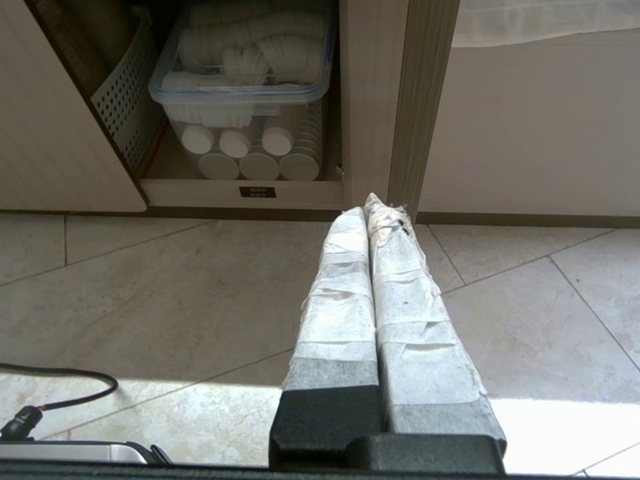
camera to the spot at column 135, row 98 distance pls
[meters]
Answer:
About 0.877 metres.
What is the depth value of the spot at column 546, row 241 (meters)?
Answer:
About 0.868 metres.
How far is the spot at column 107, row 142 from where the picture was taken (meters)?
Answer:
About 0.741 metres.
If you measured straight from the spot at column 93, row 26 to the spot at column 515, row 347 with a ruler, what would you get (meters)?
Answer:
About 0.952 metres.
